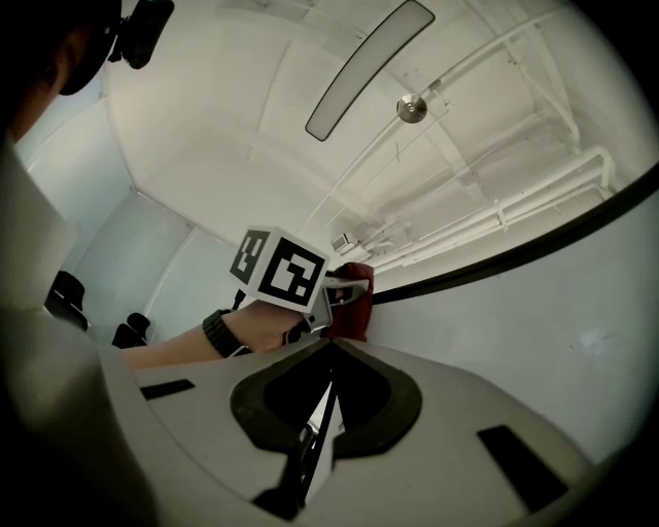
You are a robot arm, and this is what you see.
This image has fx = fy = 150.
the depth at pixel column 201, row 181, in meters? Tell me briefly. The depth of pixel column 201, row 181 is 1.65 meters.
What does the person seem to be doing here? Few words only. Operating a hand-held device near something red
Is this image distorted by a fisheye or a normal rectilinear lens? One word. Fisheye
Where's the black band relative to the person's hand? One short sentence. The black band is around the wrist, next to the hand.
